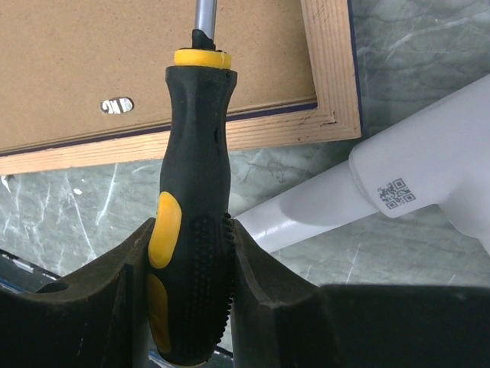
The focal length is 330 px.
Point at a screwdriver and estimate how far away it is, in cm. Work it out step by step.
Position in the image: (190, 276)
Opposite edges: (160, 182), (230, 184)
Apparent size = √((230 − 160)² + (184 − 182)²) = 70 px
Real size ≈ 2.3 cm
Distance = focal length × real size / apparent size = 330 × 2.3 / 70 = 10.8 cm
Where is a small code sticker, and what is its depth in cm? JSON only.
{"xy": [395, 195], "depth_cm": 12.2}
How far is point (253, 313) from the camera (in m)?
0.067
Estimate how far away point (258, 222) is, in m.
0.171
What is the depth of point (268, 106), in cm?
15.0
